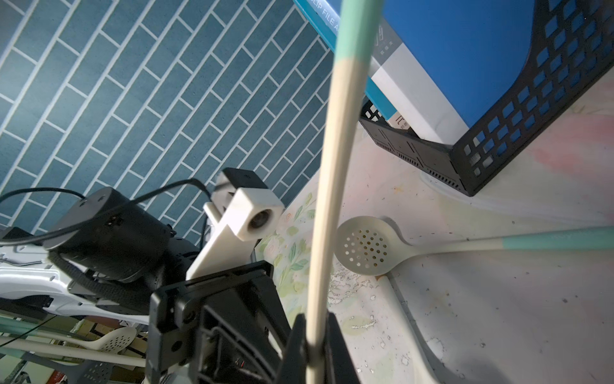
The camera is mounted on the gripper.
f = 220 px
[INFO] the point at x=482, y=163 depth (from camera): 11 in
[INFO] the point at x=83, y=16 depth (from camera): 17 in
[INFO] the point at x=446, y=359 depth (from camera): 9 in
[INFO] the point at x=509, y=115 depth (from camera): 10 in
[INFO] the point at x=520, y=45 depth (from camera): 9 in
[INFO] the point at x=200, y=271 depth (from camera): 6 in
